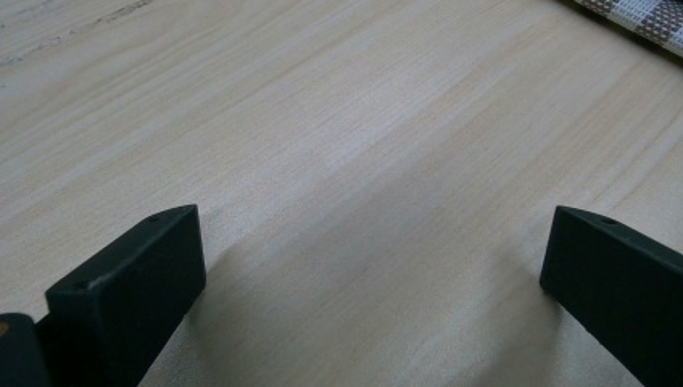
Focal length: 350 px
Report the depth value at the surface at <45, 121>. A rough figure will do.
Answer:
Somewhere near 124 mm.
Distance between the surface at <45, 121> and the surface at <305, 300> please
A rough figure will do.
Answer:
The distance is about 114 mm.
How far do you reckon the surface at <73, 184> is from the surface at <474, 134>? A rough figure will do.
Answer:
Somewhere around 136 mm.
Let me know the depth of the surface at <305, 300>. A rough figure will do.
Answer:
That's 97 mm.
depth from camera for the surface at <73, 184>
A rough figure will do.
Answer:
I'd estimate 113 mm.
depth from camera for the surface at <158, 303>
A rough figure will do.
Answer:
The camera is 67 mm from the surface at <158, 303>.
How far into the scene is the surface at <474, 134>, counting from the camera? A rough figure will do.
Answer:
That's 122 mm.
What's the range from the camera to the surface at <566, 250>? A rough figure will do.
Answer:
The camera is 79 mm from the surface at <566, 250>.
